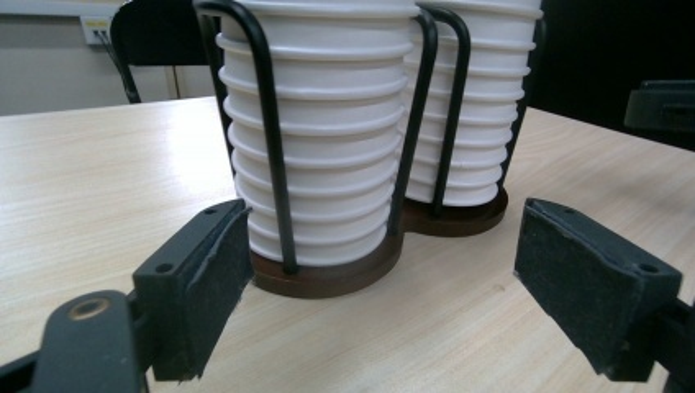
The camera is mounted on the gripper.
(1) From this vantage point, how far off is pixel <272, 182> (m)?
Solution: I'd estimate 0.152 meters.
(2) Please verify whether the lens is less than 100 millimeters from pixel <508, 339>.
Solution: No
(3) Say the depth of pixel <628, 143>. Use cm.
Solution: 40.6 centimeters.
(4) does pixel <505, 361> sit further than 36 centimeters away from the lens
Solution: No
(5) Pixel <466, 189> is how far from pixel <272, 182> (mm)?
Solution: Looks like 128 millimeters.
